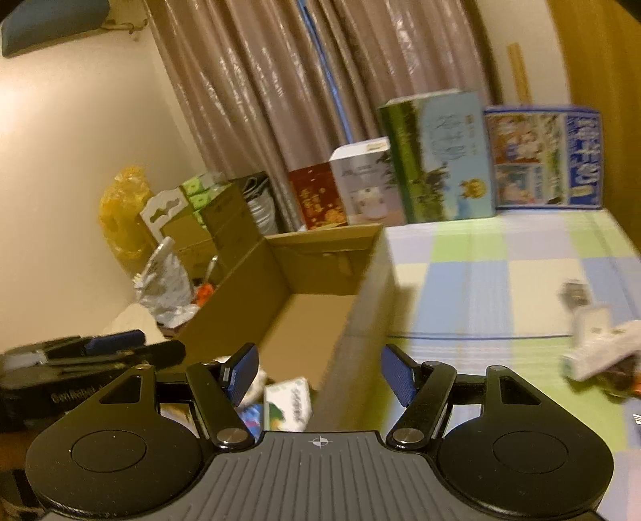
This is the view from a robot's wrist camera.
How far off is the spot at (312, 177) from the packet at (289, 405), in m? Around 0.509m.
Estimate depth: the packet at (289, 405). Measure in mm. Around 333mm.
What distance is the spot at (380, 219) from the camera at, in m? Around 0.671m.
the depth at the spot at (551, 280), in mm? Around 375mm.
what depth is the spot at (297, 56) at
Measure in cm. Around 124.2cm.
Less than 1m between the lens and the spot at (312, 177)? Yep.
